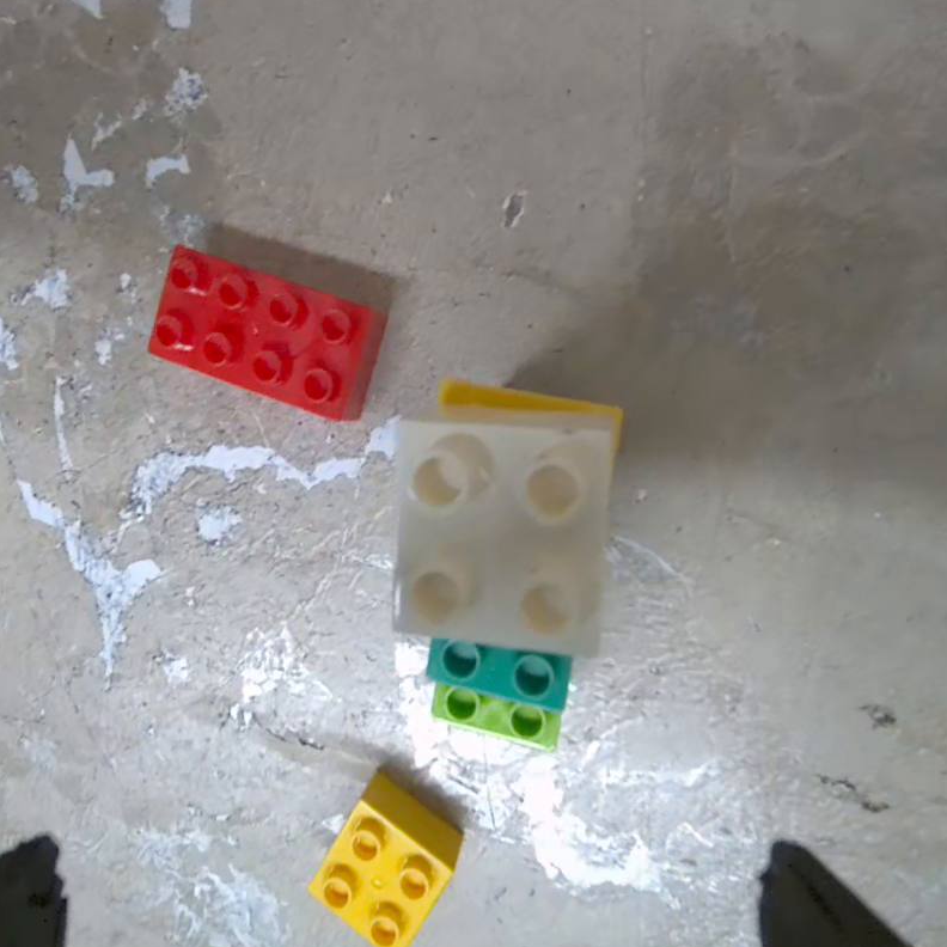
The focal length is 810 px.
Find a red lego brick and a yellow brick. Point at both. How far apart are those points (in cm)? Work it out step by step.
Red lego brick: at (251, 330), depth ≈ 23.4 cm
Yellow brick: at (388, 873), depth ≈ 22.7 cm
Difference in the image plane ≈ 14.9 cm
Depth difference = 23.4 − 22.7 = 0.7 cm
Distance = √(difference in the image plane² + depth difference²) = √(14.9² + 0.7²) = 14.9 cm
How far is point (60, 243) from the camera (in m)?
0.269
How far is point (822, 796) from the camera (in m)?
0.219
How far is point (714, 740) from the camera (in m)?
0.225
